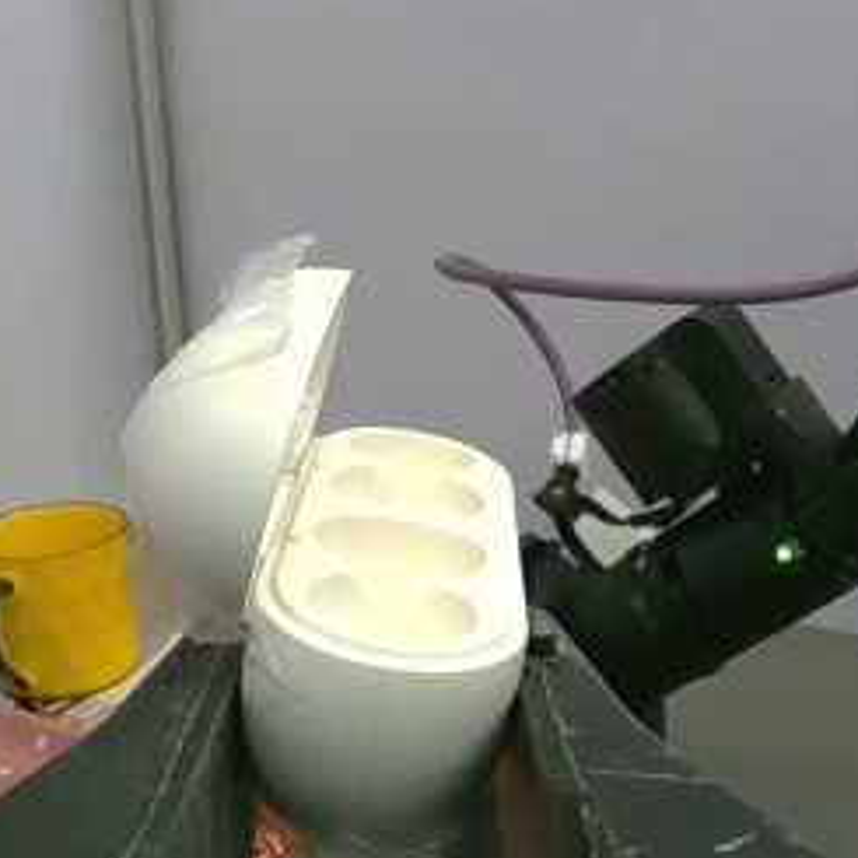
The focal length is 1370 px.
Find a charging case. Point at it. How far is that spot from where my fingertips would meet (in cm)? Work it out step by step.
Where the fingertips would meet: pixel (376, 644), depth: about 14.9 cm
Charging case: pixel (362, 551), depth: about 12.6 cm
Forward = object depth - fingertip depth = 12.6 - 14.9 = -2.3 cm
Right of the fingertips: about -0.1 cm
Down from the fingertips: about -1.2 cm
Total distance = sqrt(forward^2 + right^2 + down^2) = sqrt((-2.3)^2 + (-0.1)^2 + (-1.2)^2) = 2.6 cm
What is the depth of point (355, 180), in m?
0.942
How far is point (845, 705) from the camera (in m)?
0.702
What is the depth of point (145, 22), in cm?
98.4
